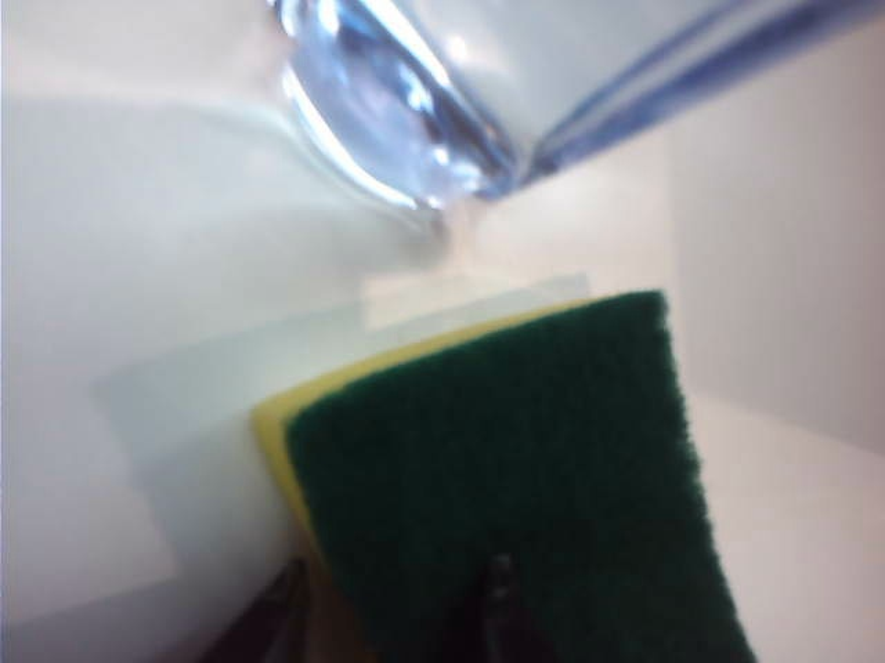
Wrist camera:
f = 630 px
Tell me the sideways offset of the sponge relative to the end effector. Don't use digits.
Two centimetres right
